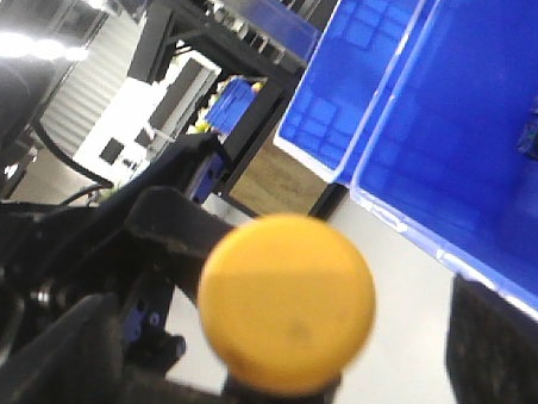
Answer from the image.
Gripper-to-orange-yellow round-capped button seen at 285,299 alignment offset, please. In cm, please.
left by 0.0 and up by 0.4

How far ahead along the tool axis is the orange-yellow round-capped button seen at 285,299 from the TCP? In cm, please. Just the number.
0.6

